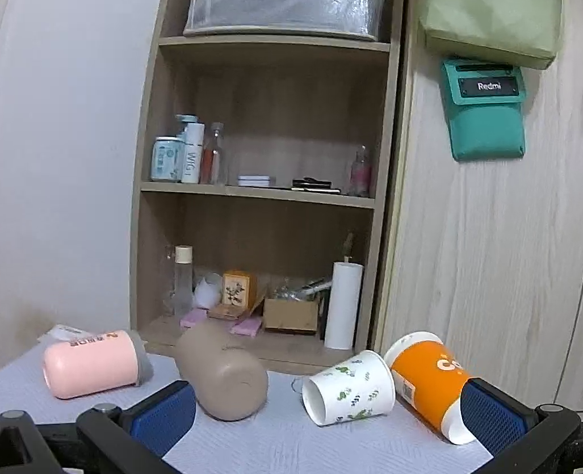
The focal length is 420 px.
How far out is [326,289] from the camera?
99.0cm

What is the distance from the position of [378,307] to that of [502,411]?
66.1cm

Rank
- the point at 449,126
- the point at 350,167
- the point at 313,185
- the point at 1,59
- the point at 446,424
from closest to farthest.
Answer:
1. the point at 446,424
2. the point at 449,126
3. the point at 313,185
4. the point at 350,167
5. the point at 1,59

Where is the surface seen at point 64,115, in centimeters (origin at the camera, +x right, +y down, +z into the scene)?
(-72.6, -40.5, 118.0)

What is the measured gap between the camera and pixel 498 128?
2.046ft

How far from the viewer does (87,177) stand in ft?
3.912

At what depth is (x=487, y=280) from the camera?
0.678 m

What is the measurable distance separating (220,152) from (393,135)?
0.425m

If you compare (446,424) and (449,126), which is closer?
(446,424)

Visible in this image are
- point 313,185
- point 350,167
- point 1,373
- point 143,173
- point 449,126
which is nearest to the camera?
point 1,373

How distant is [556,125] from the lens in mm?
634

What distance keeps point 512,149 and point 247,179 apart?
53.2cm

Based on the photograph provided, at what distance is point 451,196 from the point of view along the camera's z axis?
0.674 meters

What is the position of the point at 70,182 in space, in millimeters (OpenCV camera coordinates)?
(-695, -187, 1199)

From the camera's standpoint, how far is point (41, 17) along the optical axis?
45.07 inches

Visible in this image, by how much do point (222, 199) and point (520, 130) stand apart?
713 millimetres

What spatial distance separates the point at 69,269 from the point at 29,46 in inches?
31.61

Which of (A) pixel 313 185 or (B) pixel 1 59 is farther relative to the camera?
(B) pixel 1 59

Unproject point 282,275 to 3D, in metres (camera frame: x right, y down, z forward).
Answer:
(-0.023, 0.095, 1.066)

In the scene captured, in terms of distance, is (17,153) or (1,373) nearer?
(1,373)

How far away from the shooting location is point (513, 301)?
675mm

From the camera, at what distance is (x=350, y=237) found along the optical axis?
40.05 inches

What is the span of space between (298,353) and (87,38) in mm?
1163
